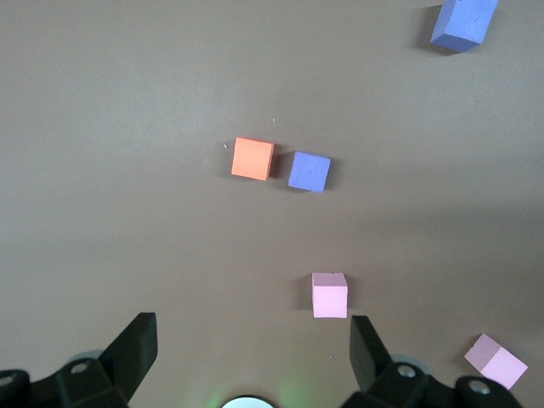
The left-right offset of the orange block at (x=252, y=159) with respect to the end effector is 2.7 centimetres left.
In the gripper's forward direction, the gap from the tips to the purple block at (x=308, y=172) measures 39.8 centimetres.
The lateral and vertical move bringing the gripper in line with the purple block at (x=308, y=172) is 6.7 centimetres right and 8.7 centimetres up.
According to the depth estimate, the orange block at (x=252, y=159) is 55.5 centimetres from the camera.
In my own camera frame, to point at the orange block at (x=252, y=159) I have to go up.
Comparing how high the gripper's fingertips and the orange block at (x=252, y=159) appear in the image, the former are lower.
